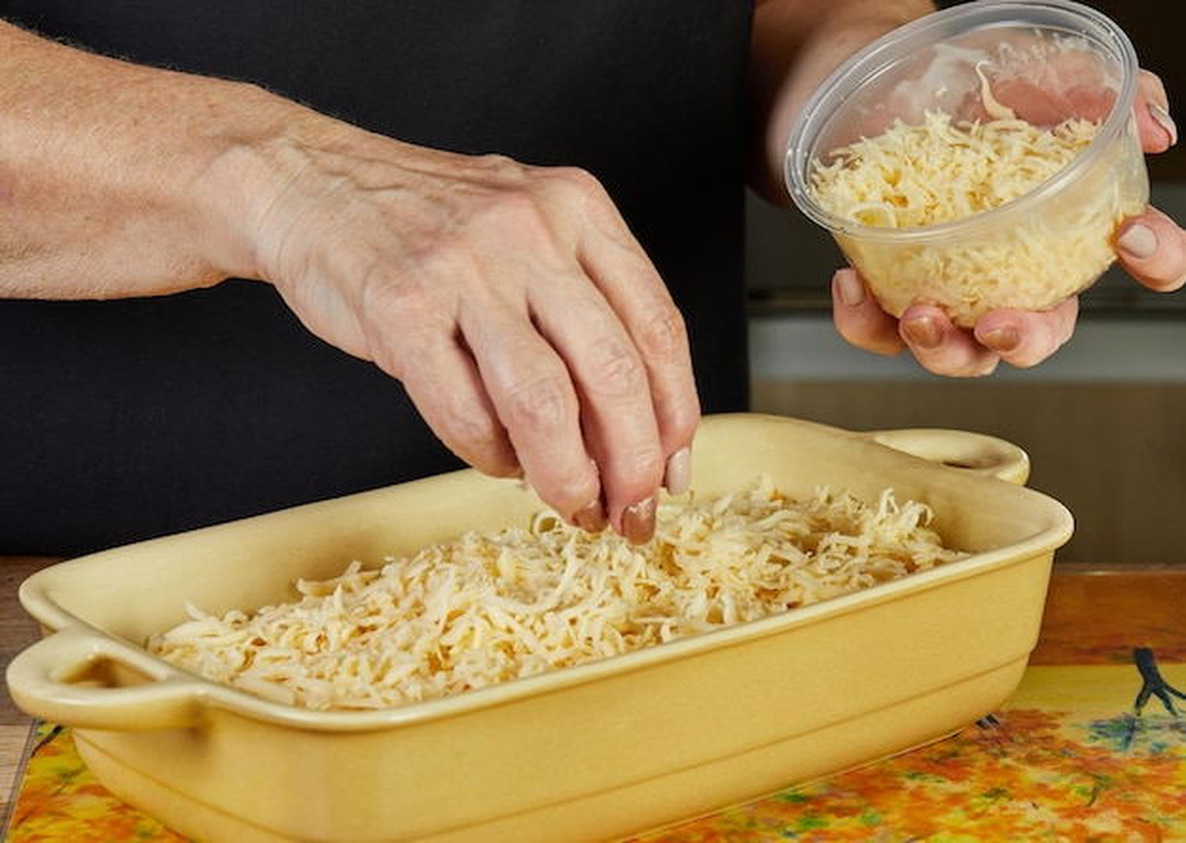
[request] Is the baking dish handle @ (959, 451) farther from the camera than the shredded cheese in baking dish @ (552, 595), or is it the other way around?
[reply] the baking dish handle
